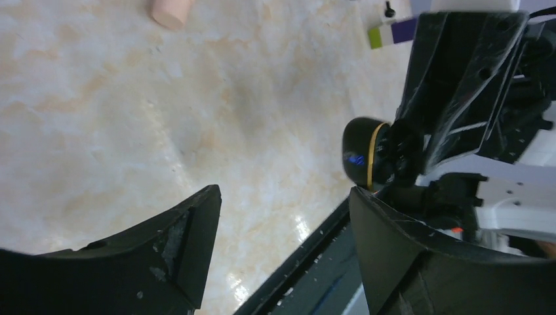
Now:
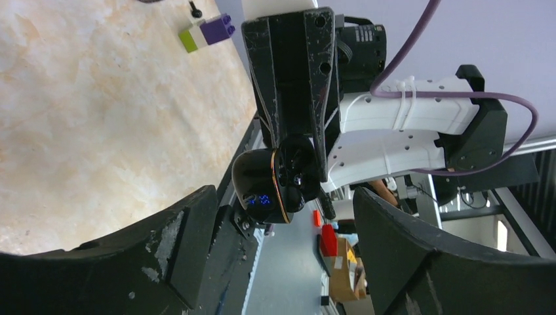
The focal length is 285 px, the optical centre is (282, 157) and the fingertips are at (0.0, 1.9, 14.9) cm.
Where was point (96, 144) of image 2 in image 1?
[282, 108]
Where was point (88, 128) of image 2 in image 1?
[280, 94]
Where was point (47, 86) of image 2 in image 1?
[264, 56]
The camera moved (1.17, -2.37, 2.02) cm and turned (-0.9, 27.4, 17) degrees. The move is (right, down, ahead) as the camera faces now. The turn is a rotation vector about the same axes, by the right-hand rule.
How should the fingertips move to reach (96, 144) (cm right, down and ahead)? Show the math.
Match in image 1: (282, 108)
Lens distortion: small, but the parallax is too slight for a reliable depth
Estimated depth ≈ 27.8 cm
Right of the camera ≈ -18.4 cm
Down from the camera ≈ -1.3 cm
Offset = (right, down, depth) − fingertips = (-18.4, -1.3, 27.8) − (0.0, 1.9, 14.9) = (-18.4, -3.2, 12.9) cm
Would the fingertips close on that exact spot? no
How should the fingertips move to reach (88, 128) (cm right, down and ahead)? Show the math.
Match in image 1: (280, 94)
Lens distortion: small, but the parallax is too slight for a reliable depth
Estimated depth ≈ 27.2 cm
Right of the camera ≈ -18.8 cm
Down from the camera ≈ -2.8 cm
Offset = (right, down, depth) − fingertips = (-18.8, -2.8, 27.2) − (0.0, 1.9, 14.9) = (-18.8, -4.7, 12.3) cm
Would the fingertips close on that exact spot? no
